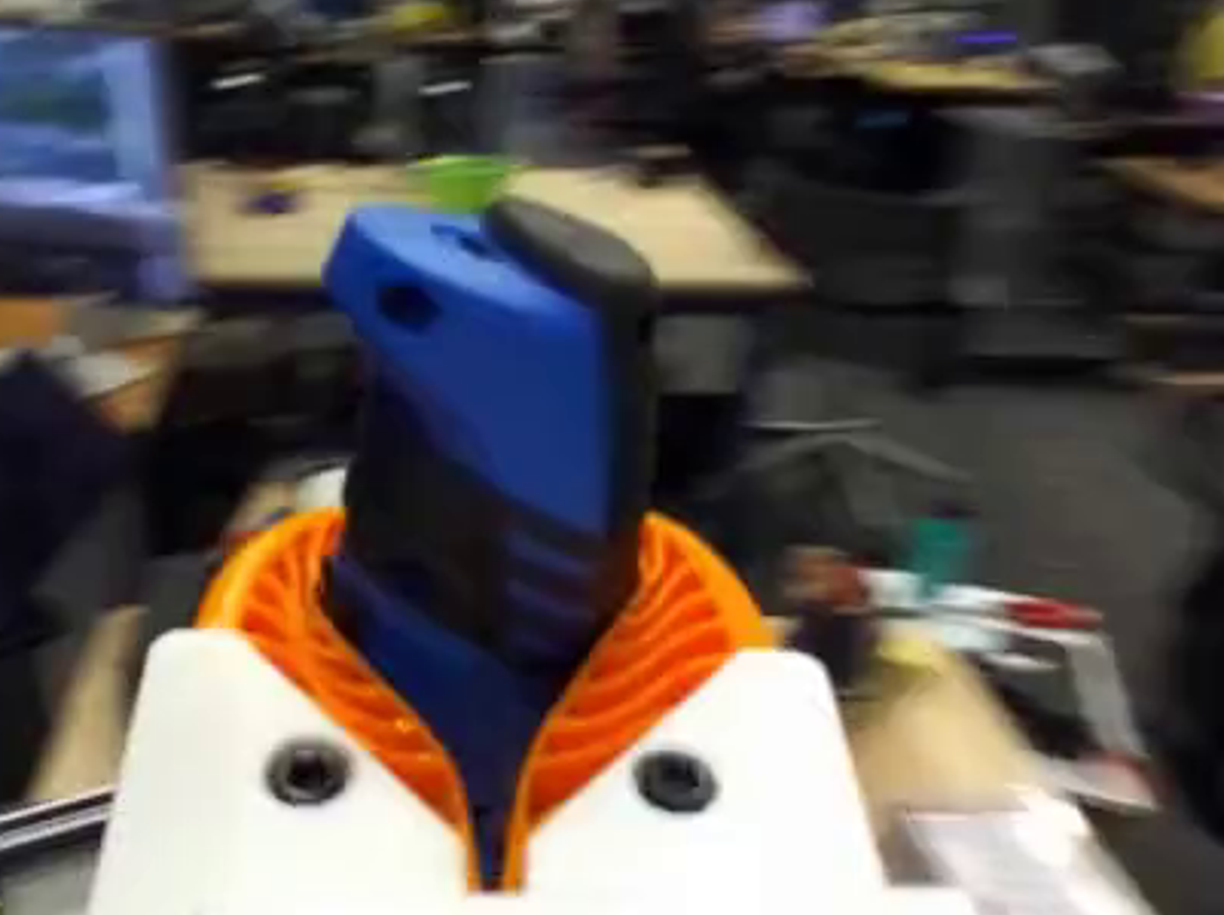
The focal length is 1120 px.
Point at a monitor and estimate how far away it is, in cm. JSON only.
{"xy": [4, 132], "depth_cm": 148.7}
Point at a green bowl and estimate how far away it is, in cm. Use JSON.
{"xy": [465, 178], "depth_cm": 260.3}
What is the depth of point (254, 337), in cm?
310.4
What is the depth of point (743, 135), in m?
5.75
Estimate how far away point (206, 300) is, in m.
2.24
